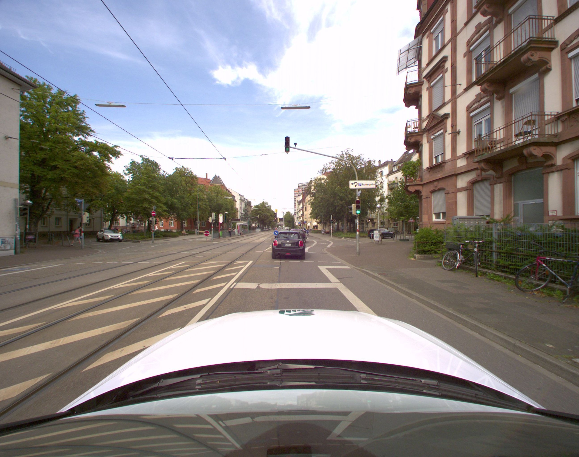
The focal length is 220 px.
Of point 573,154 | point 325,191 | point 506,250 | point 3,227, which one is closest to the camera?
point 506,250

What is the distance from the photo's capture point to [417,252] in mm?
10425

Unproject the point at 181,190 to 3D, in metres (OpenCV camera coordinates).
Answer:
(-22.44, -7.26, 43.19)

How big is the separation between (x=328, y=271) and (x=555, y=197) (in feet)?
30.0

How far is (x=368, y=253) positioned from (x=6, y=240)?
803 inches

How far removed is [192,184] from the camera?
53.9 metres

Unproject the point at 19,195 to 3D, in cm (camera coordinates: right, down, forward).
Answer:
(-1639, -188, 1293)

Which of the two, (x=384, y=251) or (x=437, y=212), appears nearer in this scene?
(x=384, y=251)

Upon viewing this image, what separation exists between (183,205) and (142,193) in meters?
15.2

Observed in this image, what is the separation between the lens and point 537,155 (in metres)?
8.17

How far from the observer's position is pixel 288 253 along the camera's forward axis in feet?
33.5

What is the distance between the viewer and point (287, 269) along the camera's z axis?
802 centimetres

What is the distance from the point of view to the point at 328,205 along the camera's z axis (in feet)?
113

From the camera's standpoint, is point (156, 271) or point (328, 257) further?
point (328, 257)

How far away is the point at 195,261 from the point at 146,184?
1127 inches

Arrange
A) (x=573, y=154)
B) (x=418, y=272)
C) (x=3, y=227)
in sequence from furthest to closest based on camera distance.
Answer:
(x=3, y=227) > (x=573, y=154) > (x=418, y=272)

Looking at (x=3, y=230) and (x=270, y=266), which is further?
(x=3, y=230)

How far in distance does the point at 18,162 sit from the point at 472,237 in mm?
23233

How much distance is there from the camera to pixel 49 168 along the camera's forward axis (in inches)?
856

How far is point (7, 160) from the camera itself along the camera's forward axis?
12408 millimetres

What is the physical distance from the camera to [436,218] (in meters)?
14.9

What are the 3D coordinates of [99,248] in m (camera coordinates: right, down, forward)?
(-16.96, 1.84, 18.95)

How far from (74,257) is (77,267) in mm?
5880
